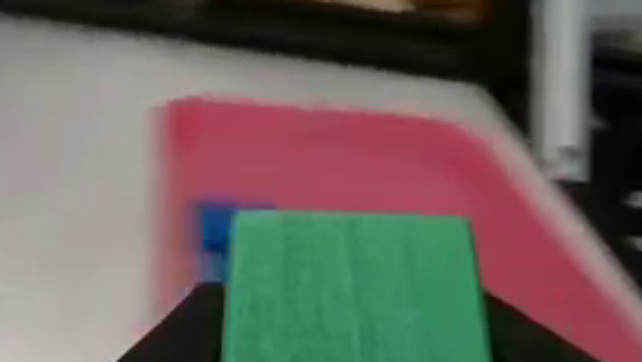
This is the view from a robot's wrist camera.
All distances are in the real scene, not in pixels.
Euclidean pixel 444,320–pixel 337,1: 52.2 centimeters
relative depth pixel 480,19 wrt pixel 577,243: 13.9 centimeters
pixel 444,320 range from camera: 8.4 centimeters
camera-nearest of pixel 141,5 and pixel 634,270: pixel 634,270
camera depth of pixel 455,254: 8.9 centimeters
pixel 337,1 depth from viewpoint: 58.1 centimeters
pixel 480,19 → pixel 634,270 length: 21.6 centimeters
